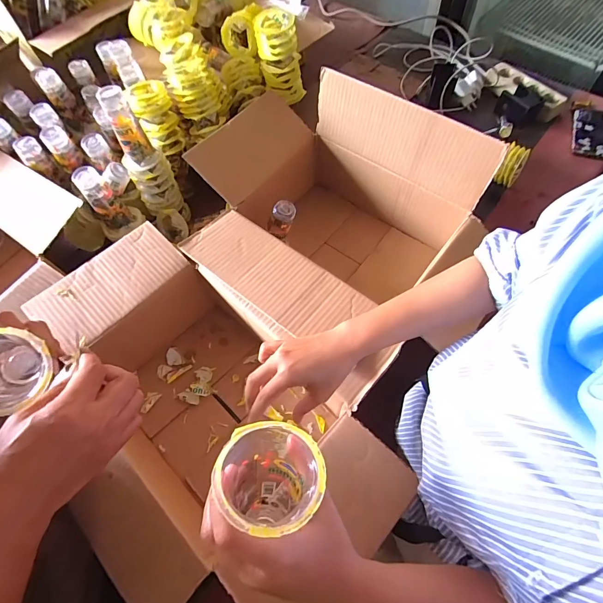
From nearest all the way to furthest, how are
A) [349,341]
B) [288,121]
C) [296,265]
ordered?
1. [349,341]
2. [296,265]
3. [288,121]

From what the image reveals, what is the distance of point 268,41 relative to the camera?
0.638 m

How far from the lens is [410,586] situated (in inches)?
9.84

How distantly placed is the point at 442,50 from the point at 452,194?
707 mm

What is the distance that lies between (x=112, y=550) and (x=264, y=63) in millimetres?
860

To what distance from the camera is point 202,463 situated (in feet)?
1.773

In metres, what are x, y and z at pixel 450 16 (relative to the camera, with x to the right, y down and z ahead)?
(0.476, -0.910, 1.107)

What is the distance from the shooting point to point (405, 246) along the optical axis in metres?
0.704

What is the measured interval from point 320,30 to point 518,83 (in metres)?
0.513

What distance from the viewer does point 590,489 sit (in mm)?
180

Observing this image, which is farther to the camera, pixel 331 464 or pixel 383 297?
pixel 383 297

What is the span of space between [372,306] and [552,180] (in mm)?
577

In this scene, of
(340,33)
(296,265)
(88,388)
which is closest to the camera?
(88,388)

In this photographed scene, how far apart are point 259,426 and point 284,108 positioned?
0.617m

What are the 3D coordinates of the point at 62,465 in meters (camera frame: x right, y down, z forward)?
(-0.172, 0.118, 0.249)

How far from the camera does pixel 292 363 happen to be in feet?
1.151

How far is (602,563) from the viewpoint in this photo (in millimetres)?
172

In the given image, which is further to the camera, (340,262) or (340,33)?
(340,33)

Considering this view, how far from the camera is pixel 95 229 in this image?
28.04 inches

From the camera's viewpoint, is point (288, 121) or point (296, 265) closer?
point (296, 265)

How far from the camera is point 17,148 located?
2.098 ft

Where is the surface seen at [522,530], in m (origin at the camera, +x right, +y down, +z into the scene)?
(0.133, 0.138, 0.209)

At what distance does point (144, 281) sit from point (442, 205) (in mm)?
518
